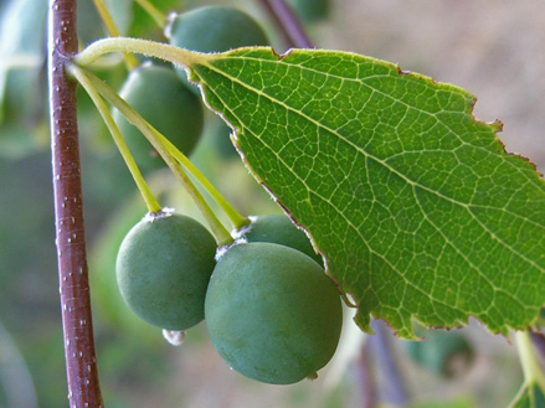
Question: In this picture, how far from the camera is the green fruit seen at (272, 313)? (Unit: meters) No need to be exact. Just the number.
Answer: 0.07

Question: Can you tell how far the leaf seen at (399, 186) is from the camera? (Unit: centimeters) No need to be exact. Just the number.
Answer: 8

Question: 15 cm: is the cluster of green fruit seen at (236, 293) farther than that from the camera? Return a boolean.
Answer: False

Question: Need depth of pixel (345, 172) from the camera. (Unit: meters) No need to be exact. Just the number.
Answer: 0.08

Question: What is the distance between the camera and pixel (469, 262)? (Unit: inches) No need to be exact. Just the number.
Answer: 3

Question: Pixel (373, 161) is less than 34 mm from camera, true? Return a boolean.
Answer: False

